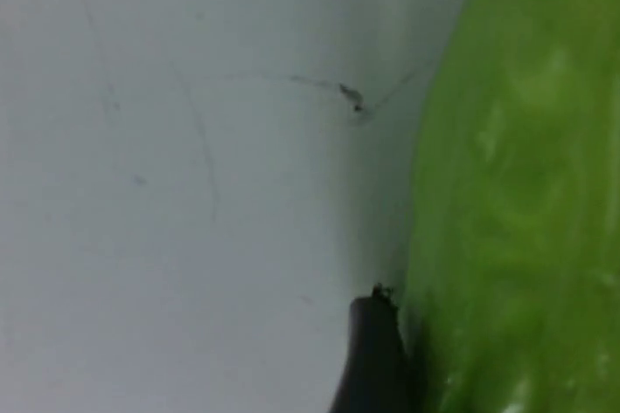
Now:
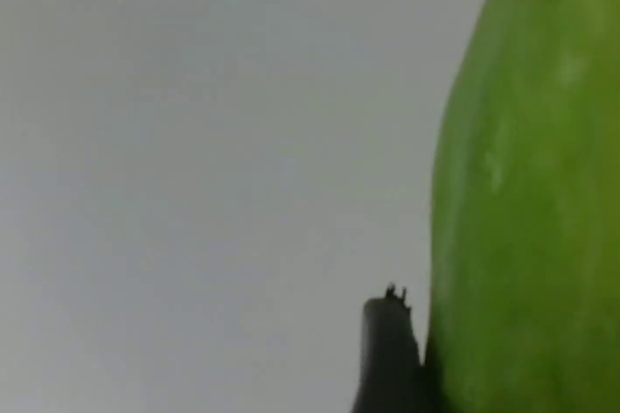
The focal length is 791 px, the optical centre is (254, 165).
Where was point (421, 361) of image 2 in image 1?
on the gripper
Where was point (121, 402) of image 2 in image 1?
out of view
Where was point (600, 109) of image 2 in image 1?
moved
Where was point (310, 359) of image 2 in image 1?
out of view
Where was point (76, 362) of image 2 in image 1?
out of view
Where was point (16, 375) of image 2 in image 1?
out of view
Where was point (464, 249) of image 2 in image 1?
on the gripper
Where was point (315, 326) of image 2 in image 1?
out of view
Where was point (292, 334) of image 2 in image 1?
out of view
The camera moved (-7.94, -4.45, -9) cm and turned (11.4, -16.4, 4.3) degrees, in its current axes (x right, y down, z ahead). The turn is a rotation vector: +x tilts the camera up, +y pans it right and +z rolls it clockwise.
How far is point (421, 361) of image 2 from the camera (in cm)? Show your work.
Same point in image 1: it moves with the camera, so can't triangulate
Depth by eye ≈ 9.3 cm
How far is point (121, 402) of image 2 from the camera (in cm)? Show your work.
Same point in image 1: out of view, so can't triangulate
Depth by eye ≈ 23.1 cm
